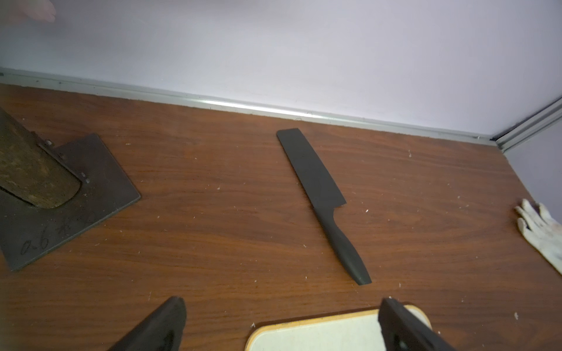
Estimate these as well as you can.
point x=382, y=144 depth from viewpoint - 42.8 cm.
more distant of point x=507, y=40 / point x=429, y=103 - Point x=429, y=103.
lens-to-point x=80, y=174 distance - 26.9 cm.
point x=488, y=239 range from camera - 36.4 cm.
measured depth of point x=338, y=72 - 36.6 cm.
